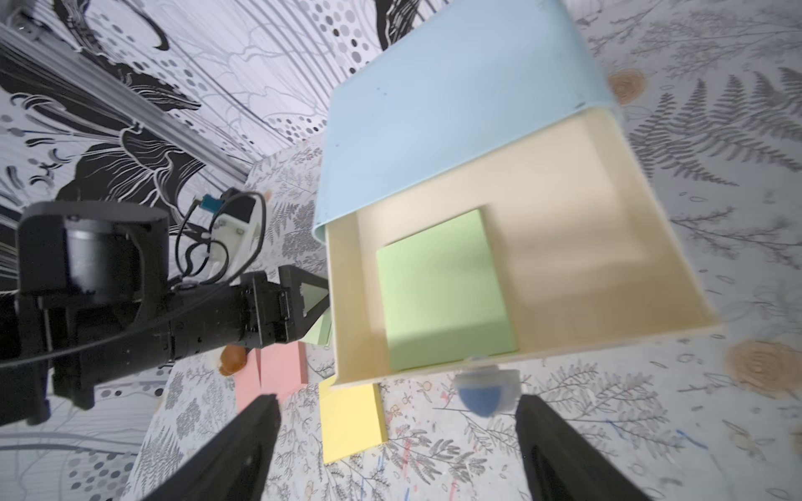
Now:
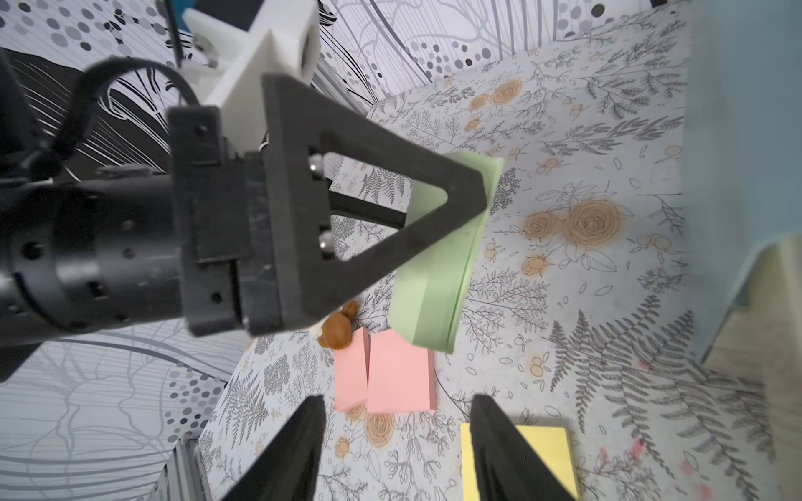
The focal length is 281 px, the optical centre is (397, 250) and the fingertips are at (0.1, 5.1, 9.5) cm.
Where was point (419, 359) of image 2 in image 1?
[293, 352]
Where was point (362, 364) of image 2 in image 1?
[256, 374]
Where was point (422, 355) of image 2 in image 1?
[294, 347]
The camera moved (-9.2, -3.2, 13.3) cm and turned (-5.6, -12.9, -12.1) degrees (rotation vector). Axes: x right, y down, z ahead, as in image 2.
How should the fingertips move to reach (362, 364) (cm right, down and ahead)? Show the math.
Same point in image 1: (256, 374)
Lens distortion: small
Without the rotation = (256, 374) rotated by (5.6, 12.9, 12.1) degrees = (314, 312)
Parallax in y = 312 - 364 = -52 px
Pixels from centre = 312 - 250 = 62 px
Depth = (focal length * move down - pixels from centre * move ahead) / parallax = (281 * (-3.2) - 62 * 13.3) / (-52) = (-899.2 - 824.6) / (-52) = -1723.8 / (-52) = 33.1 cm
Right of the camera: about -4.1 cm
Down from the camera: about 12.5 cm
From the fingertips = (right, down, depth) - fingertips = (-4.1, 12.5, 33.1) - (0.1, 5.1, 9.5) = (-4.2, 7.4, 23.6) cm
Is that point where the fingertips would close? no
